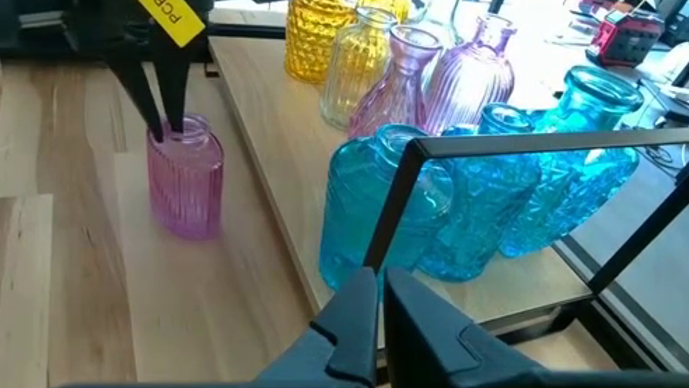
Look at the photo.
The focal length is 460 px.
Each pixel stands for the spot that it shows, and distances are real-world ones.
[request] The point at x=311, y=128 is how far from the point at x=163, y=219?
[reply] Roughly 150 millimetres.
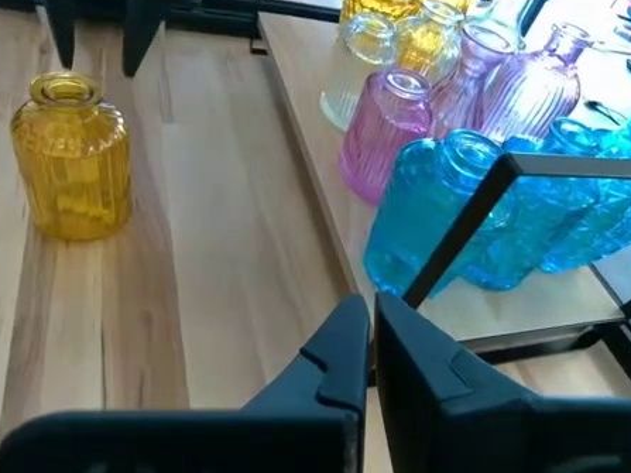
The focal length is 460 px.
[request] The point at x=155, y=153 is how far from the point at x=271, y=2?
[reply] Roughly 312 millimetres.
